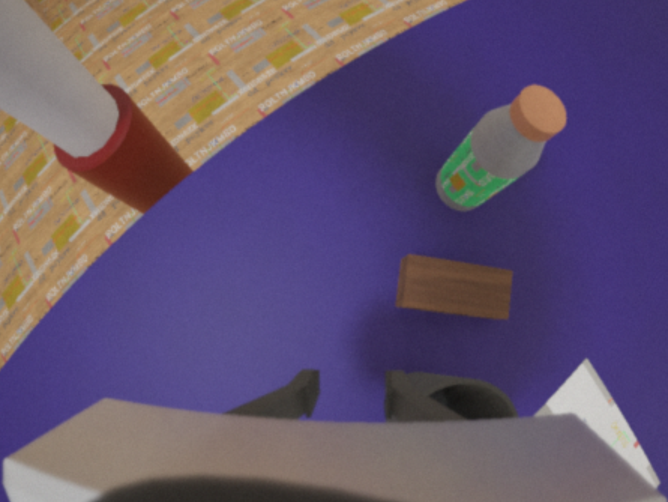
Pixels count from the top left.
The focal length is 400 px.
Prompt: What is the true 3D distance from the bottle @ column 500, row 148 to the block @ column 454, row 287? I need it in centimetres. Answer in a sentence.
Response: Between the bottle @ column 500, row 148 and the block @ column 454, row 287, the distance is 11.2 cm.

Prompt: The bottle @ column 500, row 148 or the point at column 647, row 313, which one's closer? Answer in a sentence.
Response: Between the point at column 647, row 313 and the bottle @ column 500, row 148, the one closer to the camera is the bottle @ column 500, row 148.

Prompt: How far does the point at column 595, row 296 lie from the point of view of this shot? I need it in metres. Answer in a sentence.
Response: The range from the camera to the point at column 595, row 296 is 0.312 m.

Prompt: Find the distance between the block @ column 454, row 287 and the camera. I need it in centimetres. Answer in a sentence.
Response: The block @ column 454, row 287 appears at a camera distance of 28.1 cm.

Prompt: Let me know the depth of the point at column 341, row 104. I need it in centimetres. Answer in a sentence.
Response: Seen from the camera, the point at column 341, row 104 lies at a depth of 33.3 cm.

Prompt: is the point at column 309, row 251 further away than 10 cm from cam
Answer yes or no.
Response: Yes

